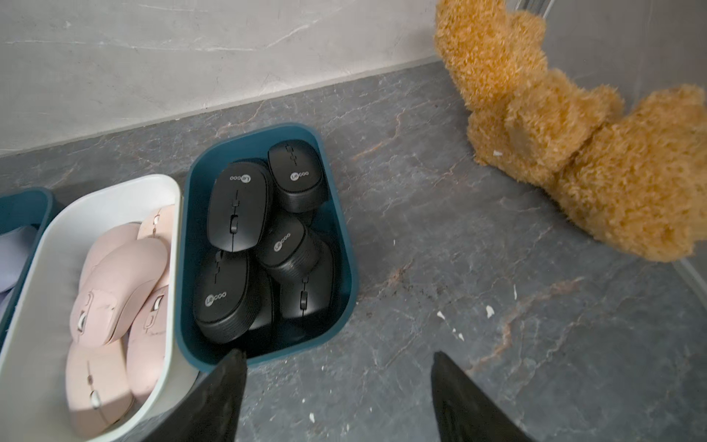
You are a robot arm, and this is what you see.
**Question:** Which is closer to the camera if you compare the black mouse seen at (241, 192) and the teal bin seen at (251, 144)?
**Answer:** the black mouse

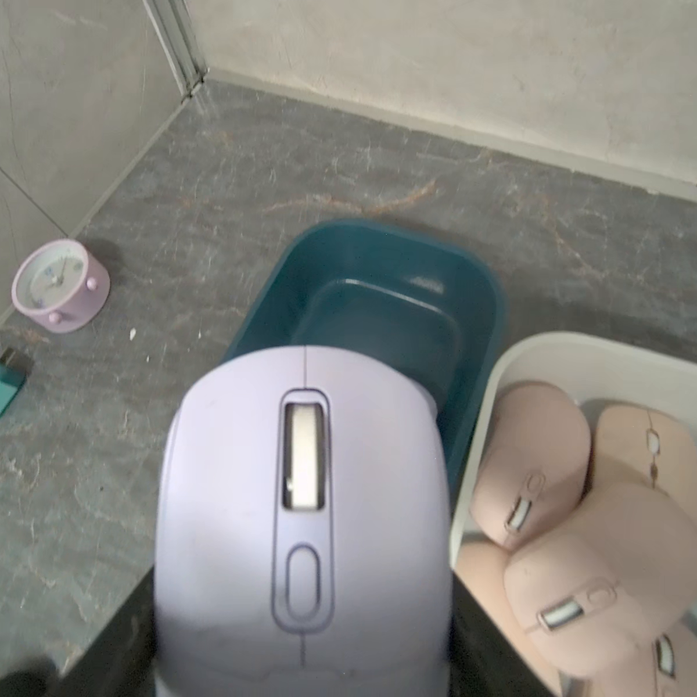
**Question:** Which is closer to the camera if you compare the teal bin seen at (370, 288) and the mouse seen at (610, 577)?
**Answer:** the mouse

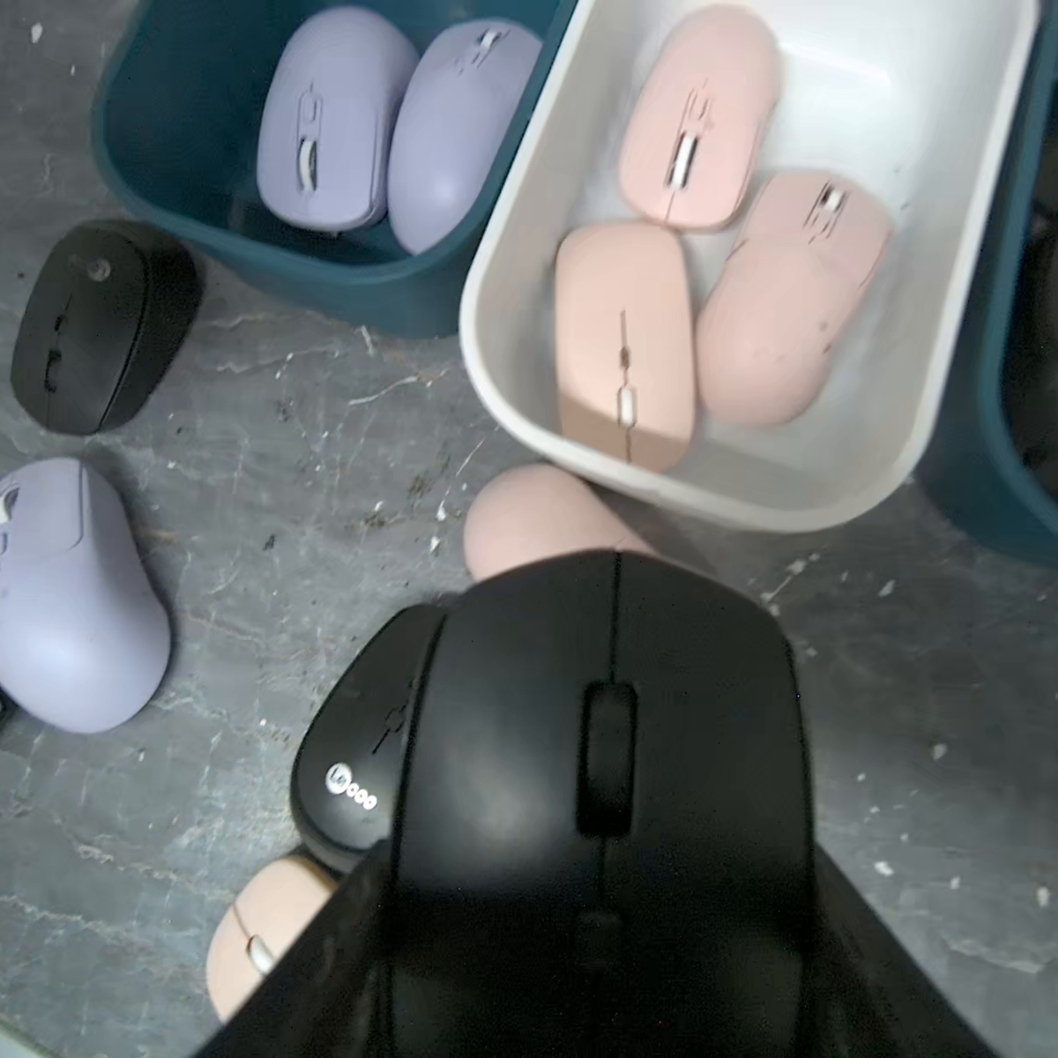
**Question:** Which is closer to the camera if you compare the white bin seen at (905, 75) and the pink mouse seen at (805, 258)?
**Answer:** the pink mouse

